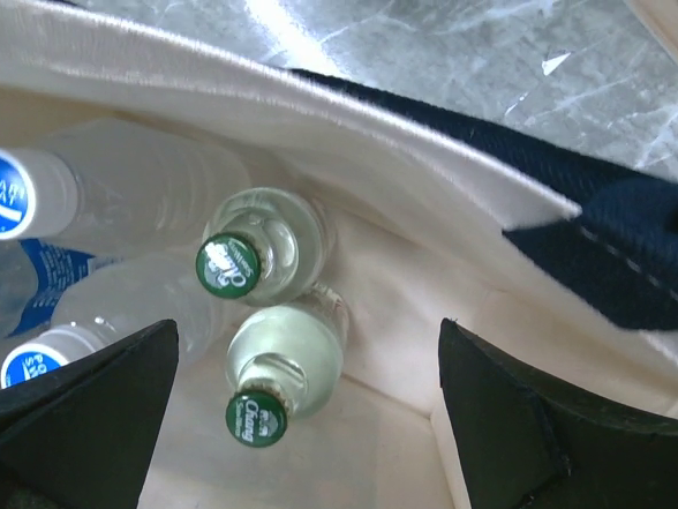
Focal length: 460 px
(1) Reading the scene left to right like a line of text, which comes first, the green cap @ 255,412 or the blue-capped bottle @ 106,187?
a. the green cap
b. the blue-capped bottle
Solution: b
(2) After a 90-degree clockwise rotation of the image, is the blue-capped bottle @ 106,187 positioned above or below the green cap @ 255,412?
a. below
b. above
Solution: b
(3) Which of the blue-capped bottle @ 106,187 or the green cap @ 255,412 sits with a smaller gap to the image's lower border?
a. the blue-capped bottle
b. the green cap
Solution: b
